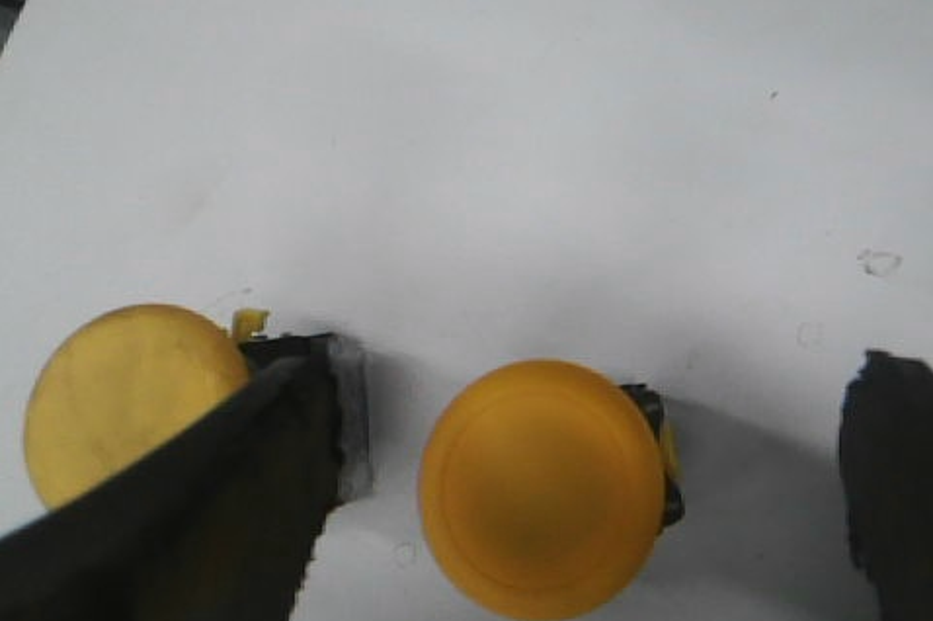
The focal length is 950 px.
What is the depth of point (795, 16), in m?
0.239
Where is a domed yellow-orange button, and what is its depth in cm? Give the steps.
Location: (541, 487)
Endpoints: (542, 362), (542, 620)
Span in the image = 620 − 362 = 258 px
Actual span ≈ 3.8 cm
Distance from the camera = focal length × actual span / span in the image = 950 × 3.8 / 258 = 14.0 cm
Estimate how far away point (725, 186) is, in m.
0.231
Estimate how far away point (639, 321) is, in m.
0.225
